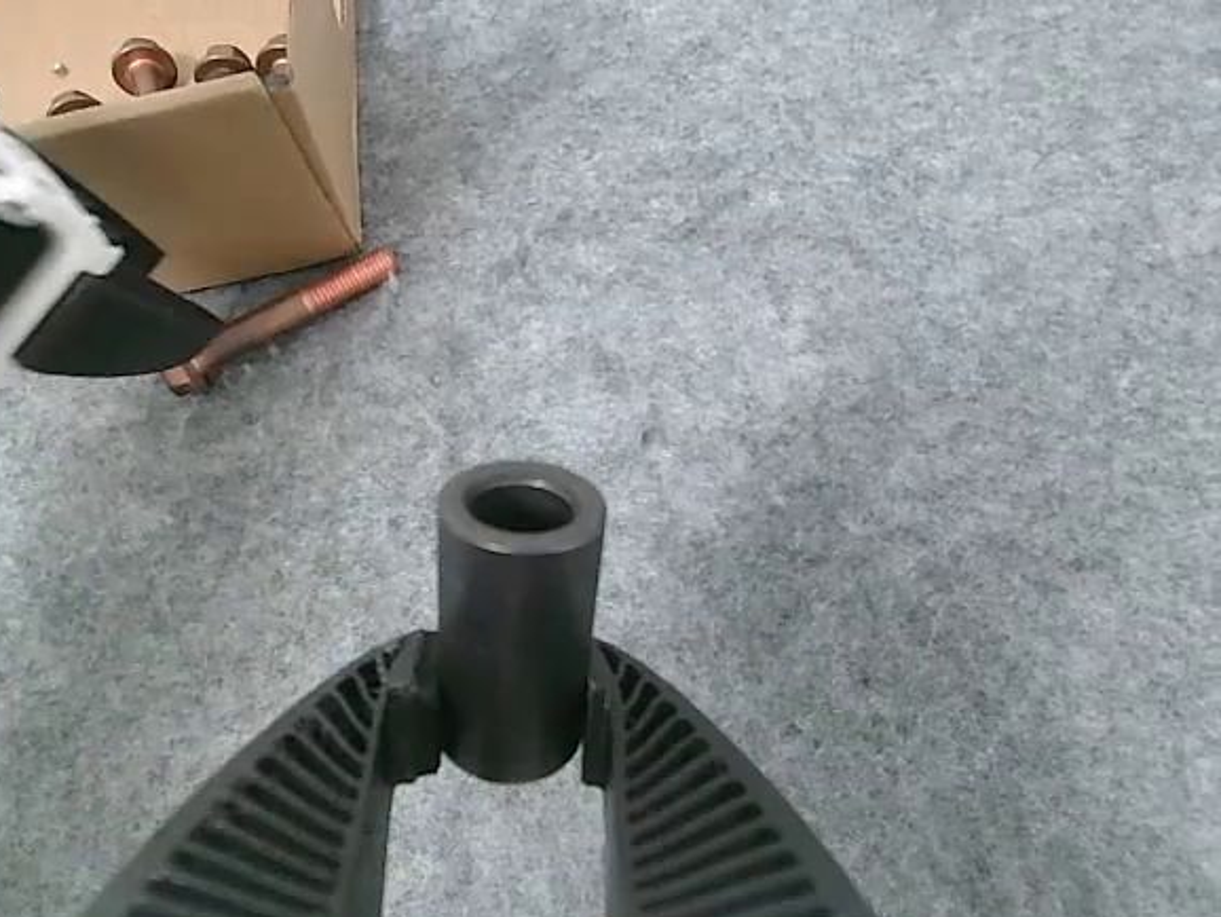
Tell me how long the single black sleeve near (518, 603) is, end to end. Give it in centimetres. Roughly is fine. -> 4 centimetres
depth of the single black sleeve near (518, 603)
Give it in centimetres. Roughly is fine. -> 11 centimetres
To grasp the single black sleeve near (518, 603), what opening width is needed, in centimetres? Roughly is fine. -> 2 centimetres
